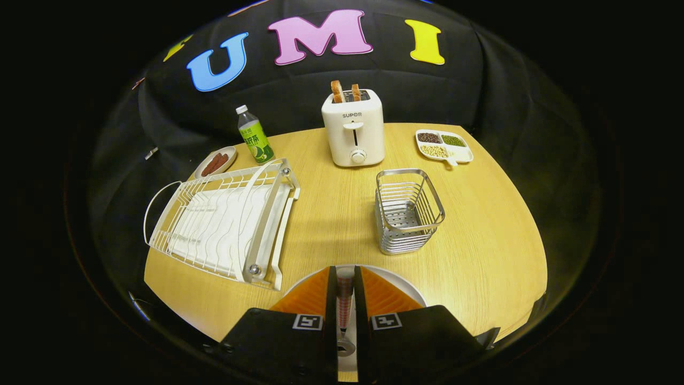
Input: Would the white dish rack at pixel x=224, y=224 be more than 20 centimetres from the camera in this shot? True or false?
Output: True.
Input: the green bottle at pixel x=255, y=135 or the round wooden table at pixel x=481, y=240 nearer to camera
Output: That's the round wooden table.
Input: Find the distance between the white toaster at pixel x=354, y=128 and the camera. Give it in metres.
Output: The white toaster at pixel x=354, y=128 sits about 0.293 metres away.
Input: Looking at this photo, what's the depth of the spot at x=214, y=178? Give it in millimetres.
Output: Its depth is about 348 millimetres.
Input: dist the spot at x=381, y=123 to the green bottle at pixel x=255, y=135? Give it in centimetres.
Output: 31.7 centimetres or so.
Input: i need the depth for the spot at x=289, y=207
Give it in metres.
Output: 0.321 metres or so.
